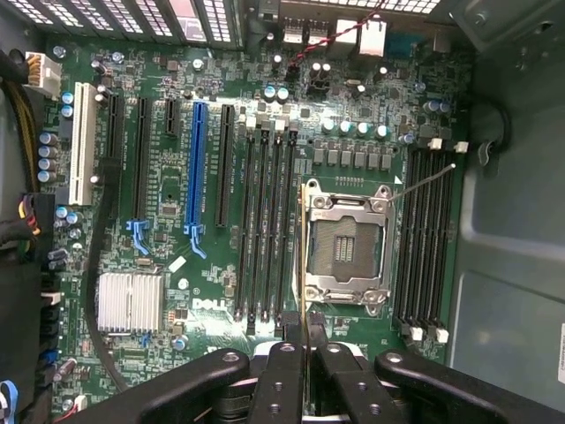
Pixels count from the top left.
Operator: To push the finned silver heatsink closer to the open processor socket, which way in the camera image should the gripper shove it, right or left? Return JSON.
Robot: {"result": "right"}
Operator: Suppose a light puff of air blows the finned silver heatsink slightly toward the camera's right. Do the finned silver heatsink and the open processor socket end up closer together or further apart? Return JSON.
Robot: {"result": "closer together"}
Operator: If the camera pans left, will the motherboard at (169, 256) drift toward the middle of the frame? Return JSON.
Robot: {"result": "yes"}
Operator: Where would the motherboard at (169, 256) land, bottom or top, once the image is given a quarter-turn counterclockwise? Return JSON.
Robot: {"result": "bottom"}
